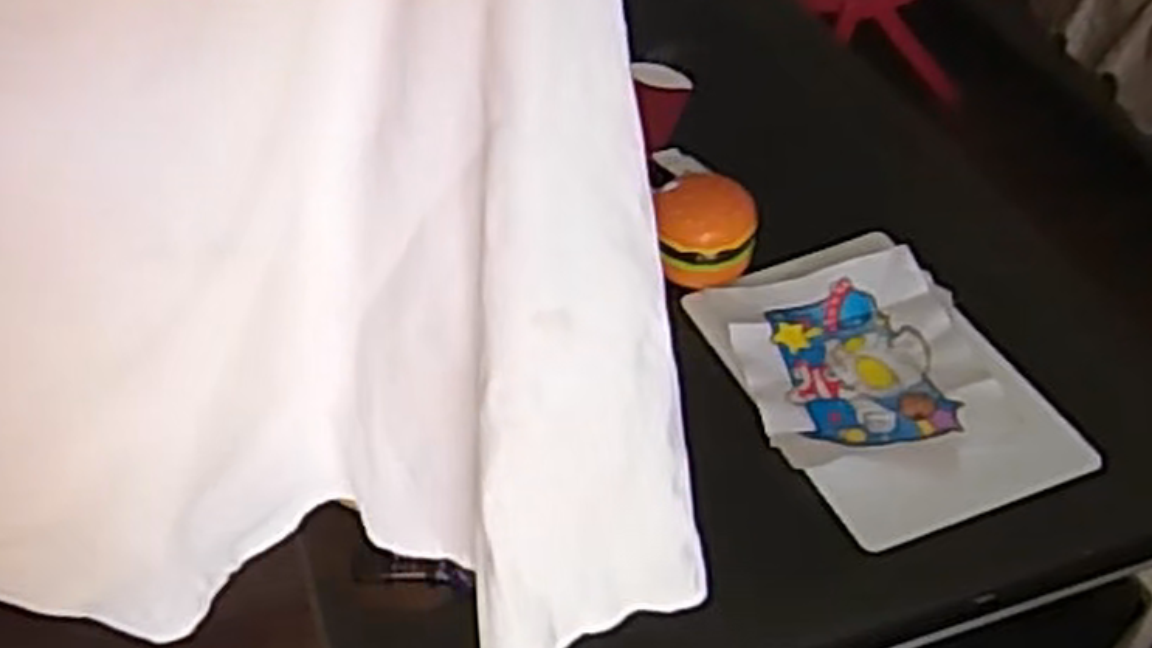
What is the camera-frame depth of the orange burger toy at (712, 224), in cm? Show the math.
Edges: (702, 169), (702, 290)
Real span across the line of sight ≈ 10.7 cm
Apparent span = 290 - 169 = 121 px
Focal length ≈ 1200 px
Depth = focal length × real span / apparent span = 1200 × 10.7 / 121 = 106.1 cm
